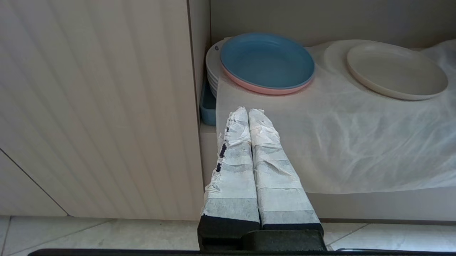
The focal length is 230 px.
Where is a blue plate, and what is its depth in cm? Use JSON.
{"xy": [266, 62], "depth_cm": 58.8}
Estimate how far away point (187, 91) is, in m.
0.449
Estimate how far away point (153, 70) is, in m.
0.412
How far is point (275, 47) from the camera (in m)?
0.637
